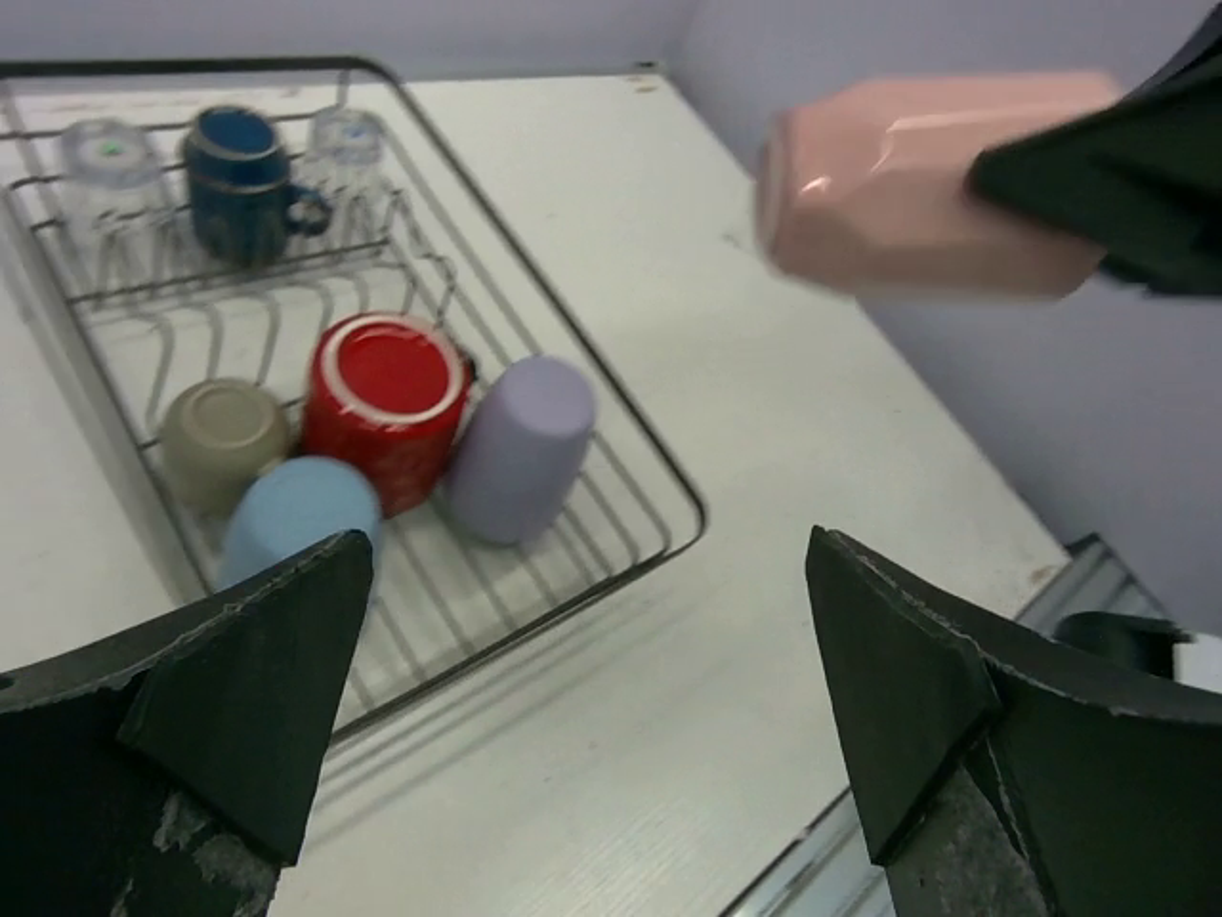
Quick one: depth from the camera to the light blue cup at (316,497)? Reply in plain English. Relative to the camera, the light blue cup at (316,497) sits at a depth of 31.3 cm.
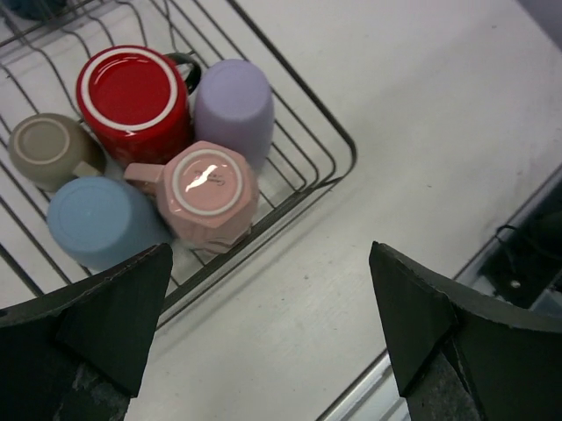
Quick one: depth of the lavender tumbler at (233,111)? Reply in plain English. Relative to the camera, the lavender tumbler at (233,111) sits at a depth of 25.0 cm.
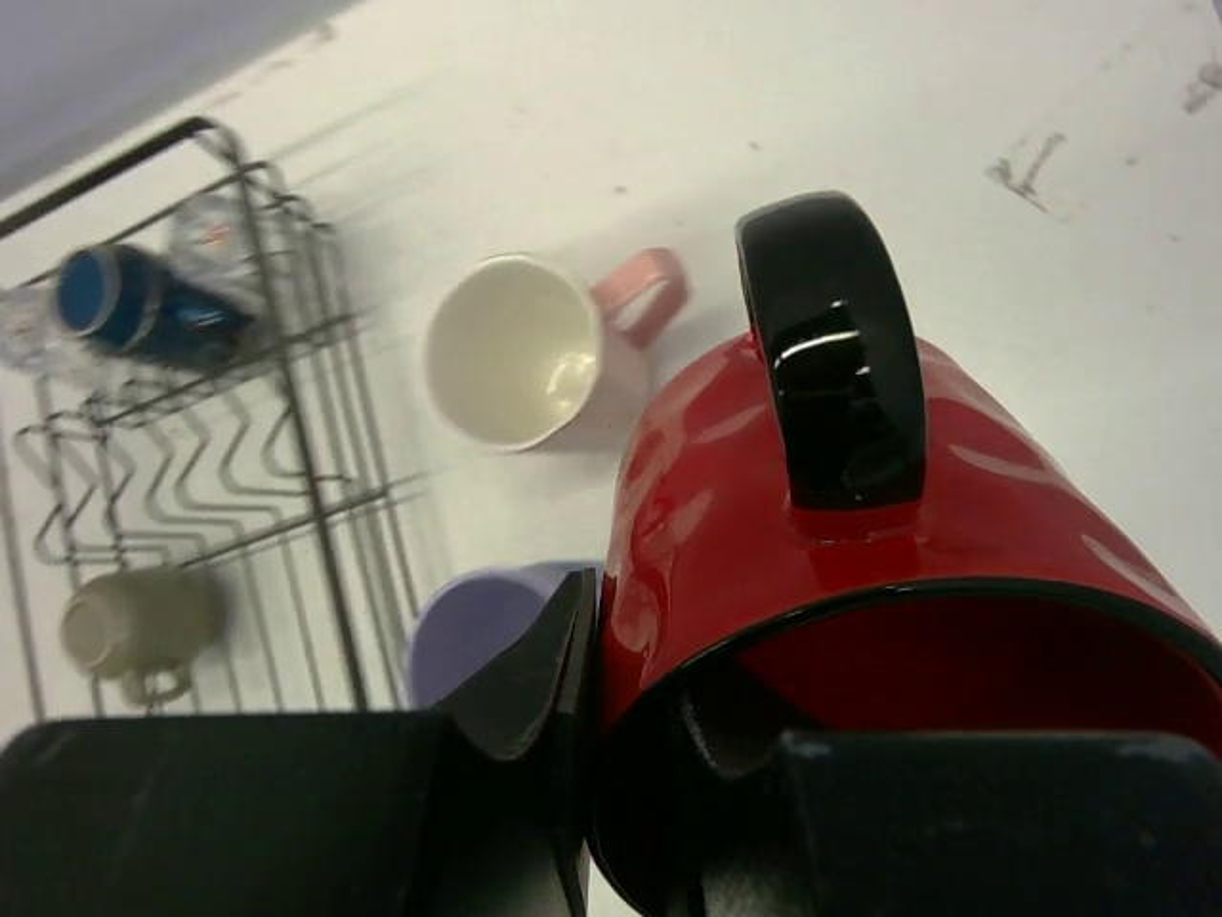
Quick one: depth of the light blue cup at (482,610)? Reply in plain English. Relative to the camera, the light blue cup at (482,610) sits at a depth of 28.4 cm.
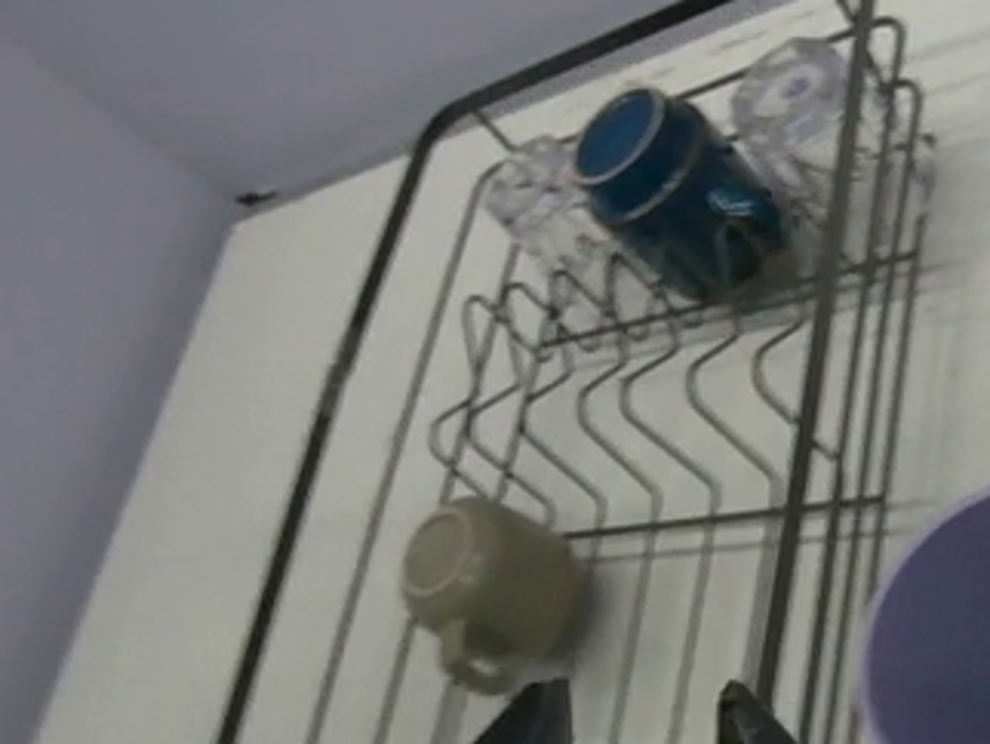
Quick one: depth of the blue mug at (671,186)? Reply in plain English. Relative to the camera, the blue mug at (671,186) sits at a depth of 48.5 cm.
